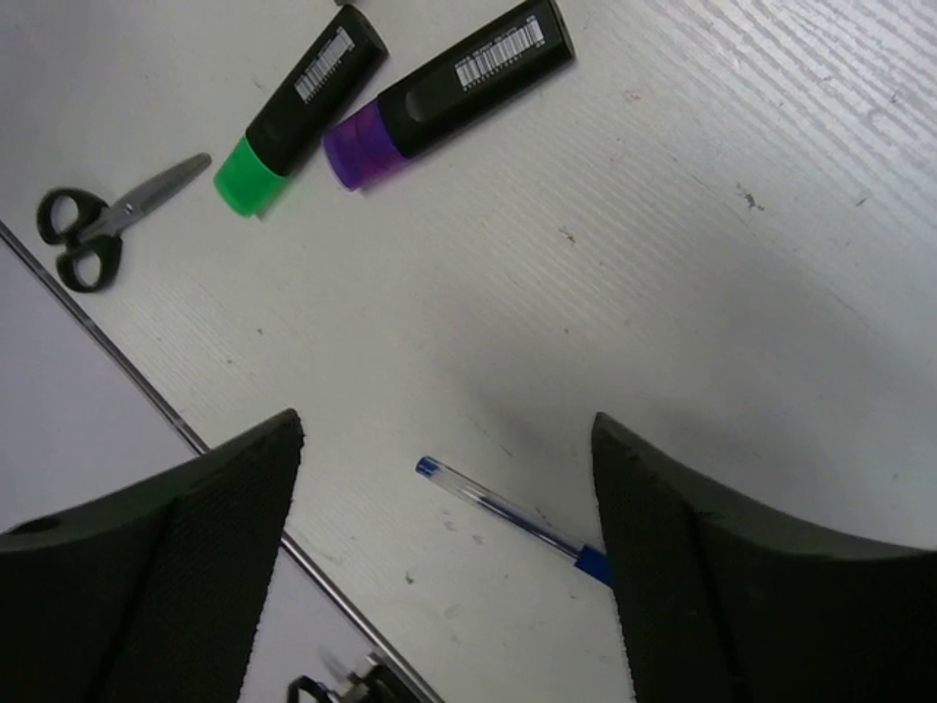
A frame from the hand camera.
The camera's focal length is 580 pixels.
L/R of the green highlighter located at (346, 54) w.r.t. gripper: left
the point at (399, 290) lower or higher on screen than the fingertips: higher
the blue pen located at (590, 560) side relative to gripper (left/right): right
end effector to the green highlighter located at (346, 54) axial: 15.4 centimeters
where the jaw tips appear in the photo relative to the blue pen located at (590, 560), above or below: above
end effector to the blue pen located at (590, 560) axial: 0.8 centimeters
